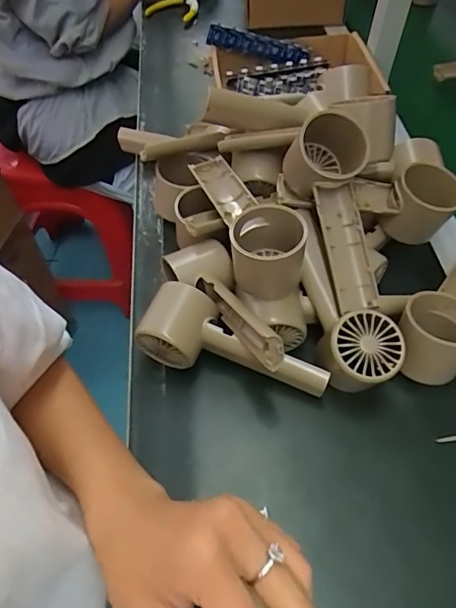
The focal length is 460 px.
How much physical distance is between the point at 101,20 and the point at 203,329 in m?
0.635

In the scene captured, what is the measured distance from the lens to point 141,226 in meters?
0.503

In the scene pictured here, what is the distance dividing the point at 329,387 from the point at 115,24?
83.2 cm

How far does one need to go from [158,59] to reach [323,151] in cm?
47.1

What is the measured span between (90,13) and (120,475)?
2.411ft

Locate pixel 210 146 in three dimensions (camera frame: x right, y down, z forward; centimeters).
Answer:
(-1.8, -16.1, 46.6)

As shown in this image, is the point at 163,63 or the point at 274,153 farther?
the point at 163,63

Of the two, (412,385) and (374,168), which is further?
(374,168)

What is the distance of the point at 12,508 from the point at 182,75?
662 mm

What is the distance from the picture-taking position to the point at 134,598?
0.220 metres

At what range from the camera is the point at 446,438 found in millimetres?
362

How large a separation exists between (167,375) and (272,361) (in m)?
0.109

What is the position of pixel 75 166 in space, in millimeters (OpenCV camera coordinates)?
(-320, -289, 951)

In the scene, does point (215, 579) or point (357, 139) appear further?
point (357, 139)

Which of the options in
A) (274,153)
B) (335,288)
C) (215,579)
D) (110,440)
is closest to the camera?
(215,579)

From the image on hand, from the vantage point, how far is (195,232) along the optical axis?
0.409 metres

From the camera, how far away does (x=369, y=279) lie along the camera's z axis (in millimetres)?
374

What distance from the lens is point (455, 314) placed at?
1.271 ft

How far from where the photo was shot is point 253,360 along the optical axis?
37.2cm

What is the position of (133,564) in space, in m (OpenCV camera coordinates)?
(-0.046, 0.125, 0.229)

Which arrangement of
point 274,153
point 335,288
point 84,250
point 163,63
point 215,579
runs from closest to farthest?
point 215,579 → point 335,288 → point 274,153 → point 163,63 → point 84,250

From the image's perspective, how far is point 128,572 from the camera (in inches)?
8.95

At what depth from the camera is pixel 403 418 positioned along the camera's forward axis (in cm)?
37.1
